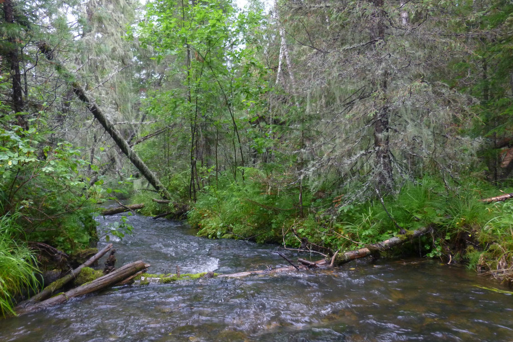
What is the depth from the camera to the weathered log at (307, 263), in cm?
538.3
